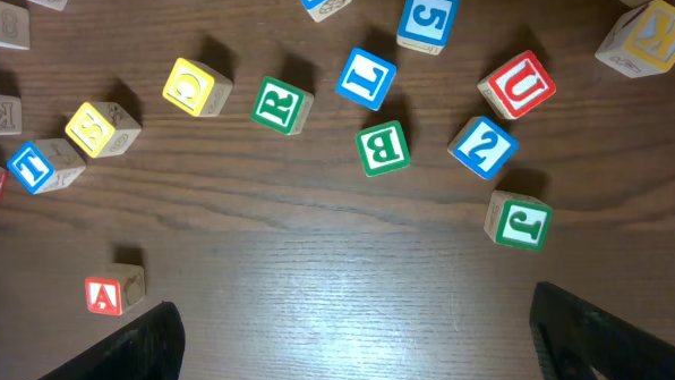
For alignment with the cube seen at (518, 87), how much vertical motion in the tool frame does the gripper need? Roughly is fine.
4 cm up
Give the distance from the end effector fingertips to the block seen at (481, 146). Roughly is fine.
around 17 cm
The cube seen at (518, 87) is on the left or the right of the end effector?
right
Where along the depth axis is the cube seen at (518, 87), counting from the camera? Roughly is fine.
around 22 cm
